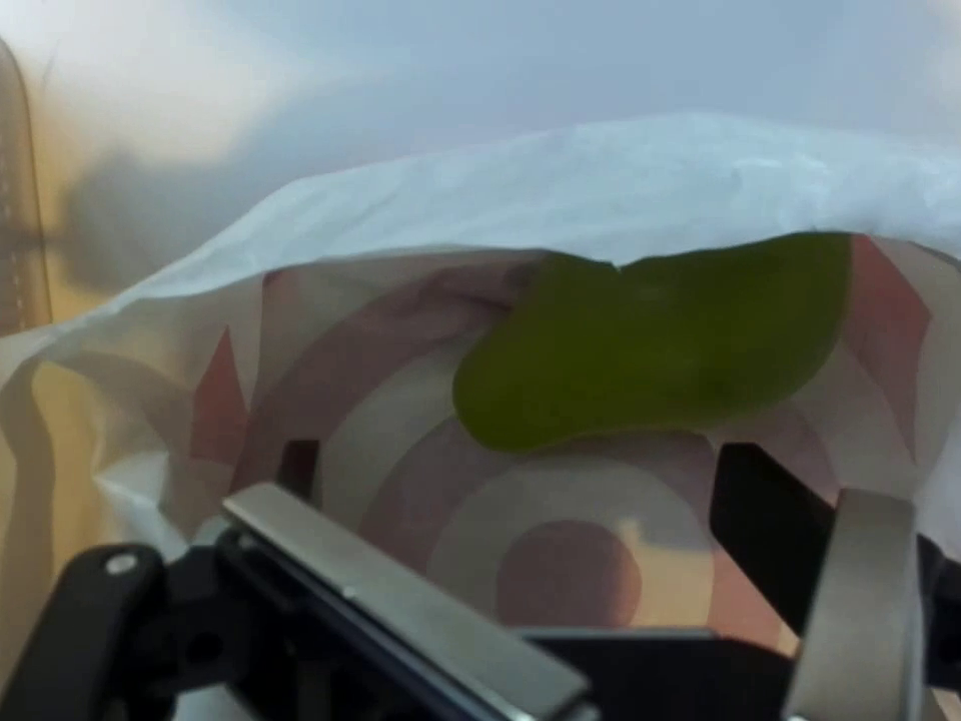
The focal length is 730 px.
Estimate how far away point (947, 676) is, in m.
0.08
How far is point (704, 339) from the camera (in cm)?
16.0
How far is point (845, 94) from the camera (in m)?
0.20
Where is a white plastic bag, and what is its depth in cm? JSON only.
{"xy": [295, 336], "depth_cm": 21.7}
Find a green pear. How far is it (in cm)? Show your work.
Location: (665, 343)
Edges: (465, 359), (840, 327)
Apparent size = sqrt((840 - 465)^2 + (359 - 327)^2) = 376 px
Real size ≈ 8.6 cm
Depth = focal length * real size / apparent size = 730 * 8.6 / 376 = 16.7 cm
